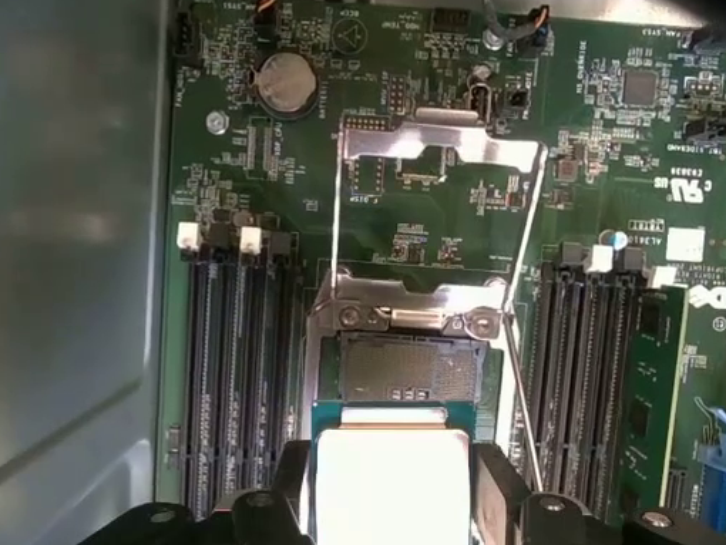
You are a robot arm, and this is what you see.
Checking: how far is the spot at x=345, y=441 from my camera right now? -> 15.0 cm
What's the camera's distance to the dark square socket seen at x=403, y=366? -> 19.9 cm
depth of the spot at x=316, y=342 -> 19.9 cm
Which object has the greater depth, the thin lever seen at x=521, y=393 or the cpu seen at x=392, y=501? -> The thin lever
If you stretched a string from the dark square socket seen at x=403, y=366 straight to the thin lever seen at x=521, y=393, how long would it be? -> 4.4 cm
